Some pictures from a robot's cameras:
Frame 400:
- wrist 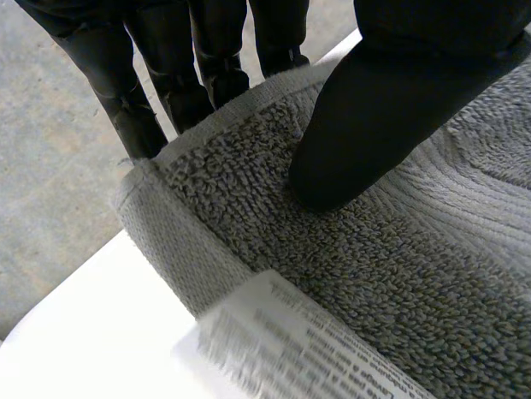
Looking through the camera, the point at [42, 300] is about 49.6cm away.
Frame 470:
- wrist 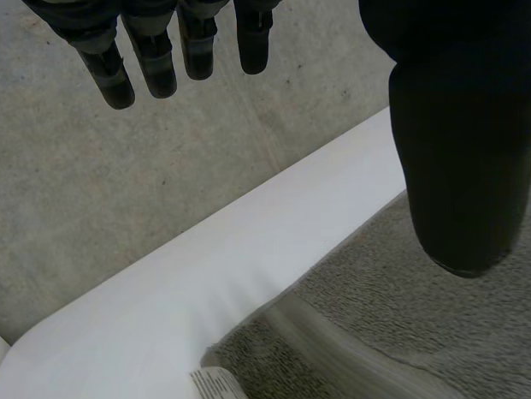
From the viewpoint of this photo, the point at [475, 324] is 21.5cm away.
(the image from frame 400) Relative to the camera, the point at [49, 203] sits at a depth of 47.6cm.
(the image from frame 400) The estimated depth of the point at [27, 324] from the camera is 45.2cm.
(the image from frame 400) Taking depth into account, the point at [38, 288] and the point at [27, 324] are 5.6cm apart.
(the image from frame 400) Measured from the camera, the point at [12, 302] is 48.1cm away.
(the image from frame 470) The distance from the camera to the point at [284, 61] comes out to 65.8cm.
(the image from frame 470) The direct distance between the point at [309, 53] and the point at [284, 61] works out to 5.8cm.
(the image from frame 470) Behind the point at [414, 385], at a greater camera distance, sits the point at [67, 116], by 34.7cm.
